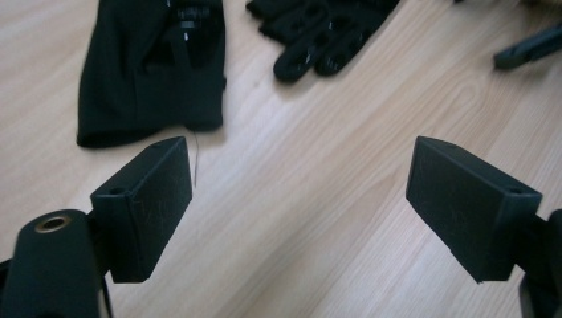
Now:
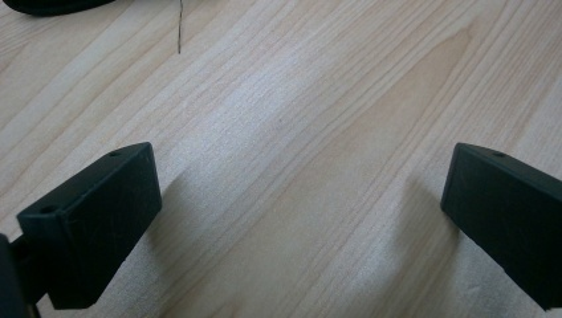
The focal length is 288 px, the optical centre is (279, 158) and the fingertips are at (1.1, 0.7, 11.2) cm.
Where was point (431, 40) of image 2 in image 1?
[367, 184]
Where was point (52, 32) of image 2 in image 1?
[107, 161]
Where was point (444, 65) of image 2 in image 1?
[373, 205]
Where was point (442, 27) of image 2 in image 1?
[375, 173]
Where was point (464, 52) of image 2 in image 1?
[388, 194]
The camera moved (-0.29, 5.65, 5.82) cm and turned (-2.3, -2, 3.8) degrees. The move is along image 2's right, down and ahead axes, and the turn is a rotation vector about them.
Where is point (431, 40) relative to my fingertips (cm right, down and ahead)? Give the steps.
Same point in image 1: (367, 184)
Lens distortion: small
Corrected for the turn = (367, 184) rotated by (2.3, 2, -3.8) degrees = (379, 166)
Disparity in y = 166 - 40 = 126 px
Pixels from centre = 166 - 158 = 8 px
Depth = (focal length * move down - pixels from centre * move ahead) / disparity = (288 * 5.65 - 8 * 5.82) / 126 = (1627.2 - 46.56) / 126 = 1580.64 / 126 = 12.5 cm
Right of the camera = (x - centre x) * depth / focal length = (431 - 279) * 12.5 / 288 = 6.6 cm
Down from the camera = (y - centre y) * depth / focal length = (40 - 158) * 12.5 / 288 = -5.1 cm
From the fingertips = (right, down, depth) - fingertips = (6.6, -5.1, 12.5) - (1.1, 0.7, 11.2) = (5.5, -5.8, 1.3) cm
Would closing now pinch that exact spot? no
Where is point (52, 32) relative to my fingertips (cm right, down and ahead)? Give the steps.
Same point in image 1: (107, 161)
Lens distortion: small
Corrected for the turn = (107, 161) rotated by (2.3, 2, -3.8) degrees = (121, 160)
Disparity in y = 160 - 32 = 128 px
Pixels from centre = 160 - 158 = 2 px
Depth = (focal length * move down - pixels from centre * move ahead) / disparity = (288 * 5.65 - 2 * 5.82) / 128 = (1627.2 - 11.64) / 128 = 1615.56 / 128 = 12.6 cm
Right of the camera = (x - centre x) * depth / focal length = (52 - 279) * 12.6 / 288 = -9.9 cm
Down from the camera = (y - centre y) * depth / focal length = (32 - 158) * 12.6 / 288 = -5.5 cm
From the fingertips = (right, down, depth) - fingertips = (-9.9, -5.5, 12.6) - (1.1, 0.7, 11.2) = (-11.0, -6.2, 1.4) cm
Would closing now pinch that exact spot? no
